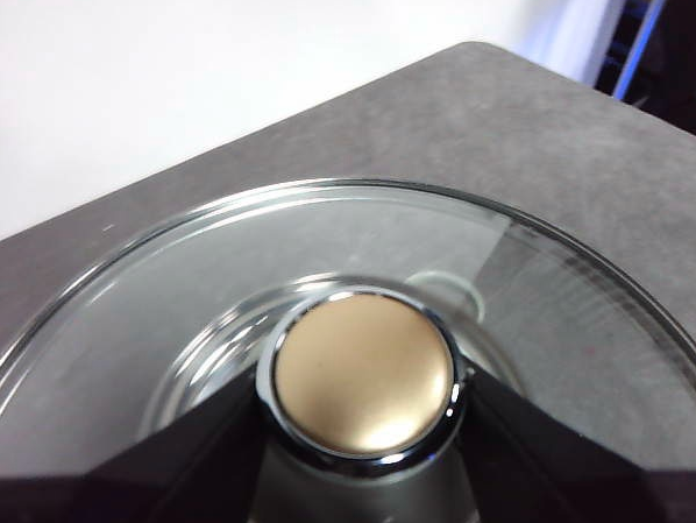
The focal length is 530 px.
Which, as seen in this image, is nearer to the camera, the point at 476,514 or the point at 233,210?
the point at 476,514

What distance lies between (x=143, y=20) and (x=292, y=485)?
0.61 metres

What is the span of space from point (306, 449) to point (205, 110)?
0.69m

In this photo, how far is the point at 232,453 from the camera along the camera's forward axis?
0.10 meters

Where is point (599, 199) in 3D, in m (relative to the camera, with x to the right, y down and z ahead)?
(0.333, -0.082, 0.694)

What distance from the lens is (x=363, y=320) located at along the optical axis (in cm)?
10.8

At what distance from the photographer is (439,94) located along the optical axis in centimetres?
88.4

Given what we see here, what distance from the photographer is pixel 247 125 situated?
777mm

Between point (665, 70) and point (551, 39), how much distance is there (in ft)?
1.83

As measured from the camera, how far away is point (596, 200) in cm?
69.2

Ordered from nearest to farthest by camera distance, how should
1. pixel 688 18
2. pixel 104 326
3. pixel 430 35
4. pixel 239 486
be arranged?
pixel 239 486 → pixel 104 326 → pixel 430 35 → pixel 688 18

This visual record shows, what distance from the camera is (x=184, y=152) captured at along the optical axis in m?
0.73

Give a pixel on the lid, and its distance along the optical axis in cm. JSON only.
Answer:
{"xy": [563, 302], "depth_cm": 22.2}

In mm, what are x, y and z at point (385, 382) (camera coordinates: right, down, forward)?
(7, 23, 99)

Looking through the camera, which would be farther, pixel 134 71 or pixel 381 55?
pixel 381 55

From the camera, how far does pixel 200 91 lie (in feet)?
2.26

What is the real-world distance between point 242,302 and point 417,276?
8.0 centimetres

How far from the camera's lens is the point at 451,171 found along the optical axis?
2.413 ft
